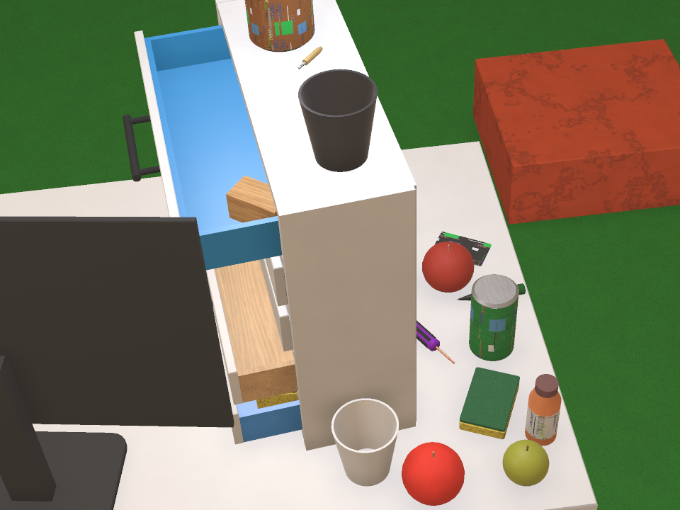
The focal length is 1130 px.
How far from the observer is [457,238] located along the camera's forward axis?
1.841m

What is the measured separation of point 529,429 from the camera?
1.535m

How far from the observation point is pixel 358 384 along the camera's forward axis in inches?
58.45

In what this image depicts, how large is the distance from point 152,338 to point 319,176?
26.7 cm

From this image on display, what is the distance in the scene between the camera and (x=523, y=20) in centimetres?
371.6

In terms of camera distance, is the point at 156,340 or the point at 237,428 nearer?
the point at 156,340

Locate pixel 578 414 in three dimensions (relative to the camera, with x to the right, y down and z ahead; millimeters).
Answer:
(542, 361, 2572)

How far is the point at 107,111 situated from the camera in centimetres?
347.1

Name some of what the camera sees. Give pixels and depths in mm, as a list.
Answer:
- screwdriver [428, 340]: 1663 mm
- cup [365, 434]: 1534 mm

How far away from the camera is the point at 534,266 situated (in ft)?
9.552

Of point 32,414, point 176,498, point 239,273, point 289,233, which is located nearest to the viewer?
point 289,233

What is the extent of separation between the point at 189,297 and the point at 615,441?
1.532m

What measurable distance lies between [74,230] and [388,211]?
34.8 cm

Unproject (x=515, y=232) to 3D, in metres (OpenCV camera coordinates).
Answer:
(0.465, -0.059, 3.005)

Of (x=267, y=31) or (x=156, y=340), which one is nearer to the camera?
(x=156, y=340)

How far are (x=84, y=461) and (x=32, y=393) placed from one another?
0.660 ft

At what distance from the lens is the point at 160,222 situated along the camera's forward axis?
3.836 ft

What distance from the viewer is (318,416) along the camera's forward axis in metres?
1.511
